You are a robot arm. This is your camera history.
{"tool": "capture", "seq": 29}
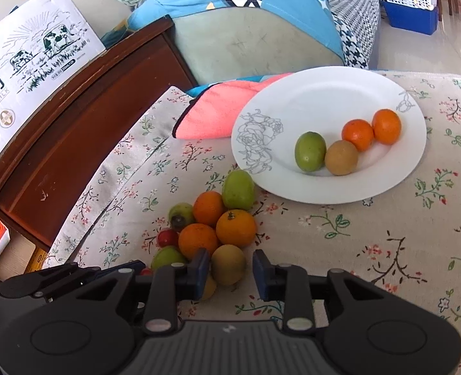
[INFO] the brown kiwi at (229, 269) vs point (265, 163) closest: The brown kiwi at (229, 269)
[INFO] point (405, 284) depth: 0.114 meters
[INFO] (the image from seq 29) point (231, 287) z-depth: 0.168 meters
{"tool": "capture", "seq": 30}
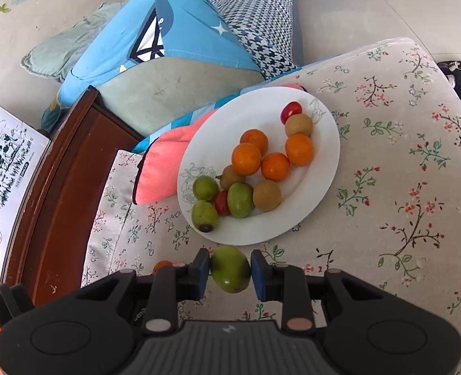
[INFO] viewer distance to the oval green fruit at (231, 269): 0.124 meters
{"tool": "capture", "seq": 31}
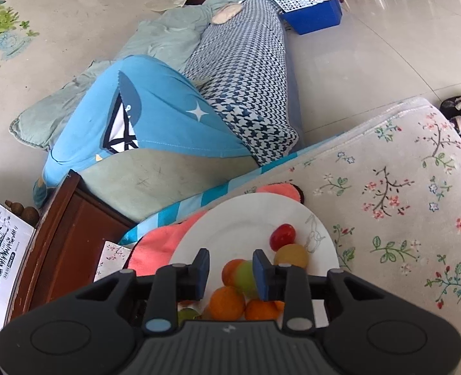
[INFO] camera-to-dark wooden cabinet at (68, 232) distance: 0.376 meters
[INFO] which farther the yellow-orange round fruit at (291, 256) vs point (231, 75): Point (231, 75)
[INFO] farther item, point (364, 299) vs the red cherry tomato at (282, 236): The red cherry tomato at (282, 236)
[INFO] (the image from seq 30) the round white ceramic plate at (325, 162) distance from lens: 0.215 meters
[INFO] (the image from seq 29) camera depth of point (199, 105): 0.321 meters
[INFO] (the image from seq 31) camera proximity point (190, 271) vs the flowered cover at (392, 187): Point (190, 271)
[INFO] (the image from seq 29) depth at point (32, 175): 0.266 meters
